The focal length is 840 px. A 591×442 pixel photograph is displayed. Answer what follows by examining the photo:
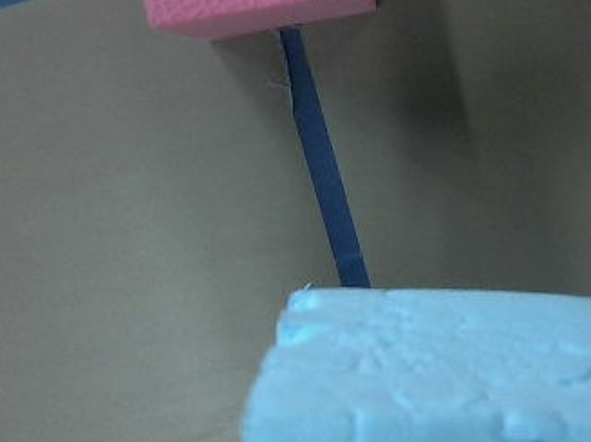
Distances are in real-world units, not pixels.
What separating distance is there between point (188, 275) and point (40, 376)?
6.7 centimetres

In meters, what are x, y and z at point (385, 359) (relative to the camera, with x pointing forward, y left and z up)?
(0.125, -0.014, -0.021)

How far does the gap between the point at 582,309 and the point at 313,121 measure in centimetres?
15.7

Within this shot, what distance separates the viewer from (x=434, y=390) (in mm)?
116

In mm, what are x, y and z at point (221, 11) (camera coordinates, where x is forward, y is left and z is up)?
(228, 20, 57)

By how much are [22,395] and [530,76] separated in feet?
0.703

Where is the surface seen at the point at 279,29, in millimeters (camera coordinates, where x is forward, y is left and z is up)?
(284, 5, 65)

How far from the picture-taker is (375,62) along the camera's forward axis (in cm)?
28.3

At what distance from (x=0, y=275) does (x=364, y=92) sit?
0.145 m

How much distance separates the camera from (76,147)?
302 millimetres

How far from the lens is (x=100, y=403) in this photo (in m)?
0.315

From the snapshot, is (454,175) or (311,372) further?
(454,175)

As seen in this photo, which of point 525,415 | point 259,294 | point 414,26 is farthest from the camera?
point 259,294

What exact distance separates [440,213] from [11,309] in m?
0.157

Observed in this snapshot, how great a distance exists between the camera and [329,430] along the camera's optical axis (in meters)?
0.111

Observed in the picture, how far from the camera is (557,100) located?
276 millimetres

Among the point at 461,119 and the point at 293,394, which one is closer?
the point at 293,394

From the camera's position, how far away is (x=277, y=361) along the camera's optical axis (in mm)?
125

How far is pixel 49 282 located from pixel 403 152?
134mm

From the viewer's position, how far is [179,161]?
0.298 meters

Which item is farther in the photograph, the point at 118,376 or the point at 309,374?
the point at 118,376

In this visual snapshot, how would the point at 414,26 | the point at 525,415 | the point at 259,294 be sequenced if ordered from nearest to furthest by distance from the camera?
the point at 525,415 → the point at 414,26 → the point at 259,294

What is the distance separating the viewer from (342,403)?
0.368ft
